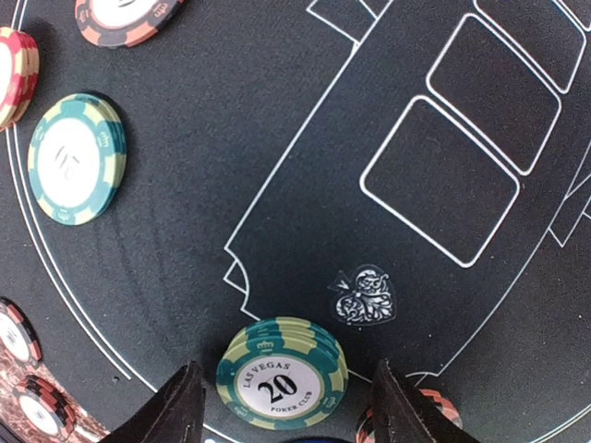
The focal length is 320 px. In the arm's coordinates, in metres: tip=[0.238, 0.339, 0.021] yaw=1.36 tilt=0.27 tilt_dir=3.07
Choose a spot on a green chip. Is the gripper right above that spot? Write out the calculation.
Green chip: pixel (77, 149)
Going straight down, the gripper lands at: (287, 382)
Error right in the image ≈ -0.063 m
Error up in the image ≈ 0.075 m
Image right, in the arm's axes = (cos(yaw), sin(yaw)) = (cos(1.36), sin(1.36)) = (0.209, 0.978)
Image up, in the arm's axes = (-sin(yaw), cos(yaw)) = (-0.978, 0.209)
Move = error right × image right + error up × image up = -0.063 × (0.209, 0.978) + 0.075 × (-0.978, 0.209) = (-0.087, -0.046) m
New position = tip + move = (0.238, 0.339) + (-0.087, -0.046) = (0.151, 0.293) m
Distance to move = √((-0.087)² + (-0.046)²) = 0.098 m
Lined up (within 0.02 m)? 0.098 ≥ 0.02, so no
